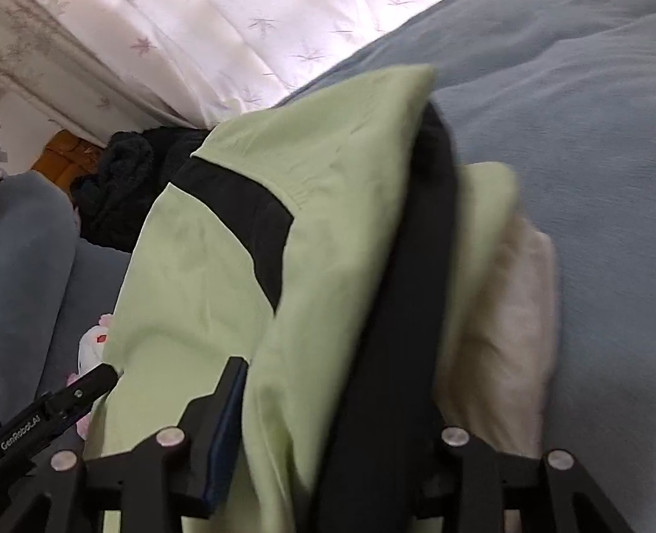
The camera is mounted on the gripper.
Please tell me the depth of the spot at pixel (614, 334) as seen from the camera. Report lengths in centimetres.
That's 16.3 cm.

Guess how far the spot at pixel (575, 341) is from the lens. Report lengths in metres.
Roughly 0.180 m from the viewpoint.

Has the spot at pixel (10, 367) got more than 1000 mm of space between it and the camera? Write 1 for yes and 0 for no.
0

